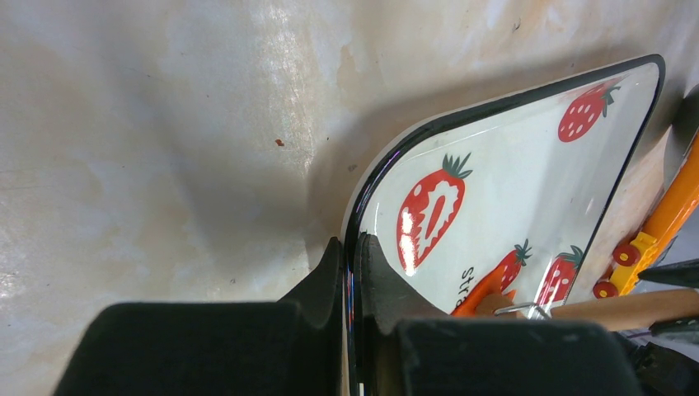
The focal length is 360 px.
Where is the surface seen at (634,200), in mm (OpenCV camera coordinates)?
(323, 3, 408)

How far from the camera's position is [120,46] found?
0.280ft

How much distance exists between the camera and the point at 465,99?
0.163 metres

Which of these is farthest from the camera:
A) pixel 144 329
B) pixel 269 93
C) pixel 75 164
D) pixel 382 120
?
pixel 382 120

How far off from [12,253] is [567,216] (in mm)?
336

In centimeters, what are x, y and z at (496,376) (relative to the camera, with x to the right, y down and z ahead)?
(1.2, 1.6, 3.1)

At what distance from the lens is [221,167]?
0.114m

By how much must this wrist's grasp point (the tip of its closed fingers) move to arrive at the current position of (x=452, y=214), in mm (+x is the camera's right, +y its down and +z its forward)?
(54, -10, 48)

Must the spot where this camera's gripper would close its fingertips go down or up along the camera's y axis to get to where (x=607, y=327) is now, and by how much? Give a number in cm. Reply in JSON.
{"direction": "down", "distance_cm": 7.4}

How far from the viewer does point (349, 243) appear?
140mm

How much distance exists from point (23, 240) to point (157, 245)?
0.032m

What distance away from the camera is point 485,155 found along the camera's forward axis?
0.616ft

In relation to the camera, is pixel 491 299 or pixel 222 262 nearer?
pixel 222 262

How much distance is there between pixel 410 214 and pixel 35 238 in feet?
0.453

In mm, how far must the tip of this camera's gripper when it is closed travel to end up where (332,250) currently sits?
23

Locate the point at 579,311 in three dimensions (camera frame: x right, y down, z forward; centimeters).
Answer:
(16.7, 8.4, 26.2)

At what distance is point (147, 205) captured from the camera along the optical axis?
0.347 ft

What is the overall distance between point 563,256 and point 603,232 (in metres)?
0.102

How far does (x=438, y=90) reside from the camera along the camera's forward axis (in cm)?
15.1

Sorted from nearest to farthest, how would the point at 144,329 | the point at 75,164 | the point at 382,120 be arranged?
the point at 144,329, the point at 75,164, the point at 382,120

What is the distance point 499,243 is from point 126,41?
0.235 m

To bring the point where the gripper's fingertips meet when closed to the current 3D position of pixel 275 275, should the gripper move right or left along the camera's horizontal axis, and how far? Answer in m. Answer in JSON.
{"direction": "left", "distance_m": 0.033}

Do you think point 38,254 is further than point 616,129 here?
No

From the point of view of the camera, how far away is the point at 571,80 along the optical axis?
0.647 ft

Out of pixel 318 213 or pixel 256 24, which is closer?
pixel 256 24

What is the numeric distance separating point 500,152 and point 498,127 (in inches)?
0.70

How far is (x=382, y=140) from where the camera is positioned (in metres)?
0.147
